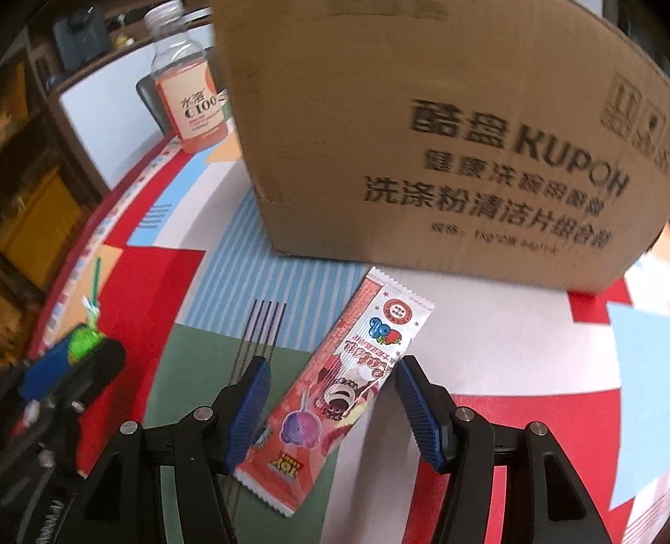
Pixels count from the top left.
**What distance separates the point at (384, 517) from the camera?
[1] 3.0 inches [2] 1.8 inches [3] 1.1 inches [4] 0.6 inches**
1

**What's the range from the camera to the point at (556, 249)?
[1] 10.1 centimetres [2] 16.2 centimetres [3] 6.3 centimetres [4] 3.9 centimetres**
1

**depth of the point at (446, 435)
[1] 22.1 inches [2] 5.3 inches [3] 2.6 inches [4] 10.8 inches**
3

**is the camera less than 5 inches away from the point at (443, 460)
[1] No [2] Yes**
2

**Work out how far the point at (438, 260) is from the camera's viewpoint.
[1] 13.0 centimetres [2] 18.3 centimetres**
1

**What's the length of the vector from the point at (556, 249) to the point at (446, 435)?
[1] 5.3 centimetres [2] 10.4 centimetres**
2

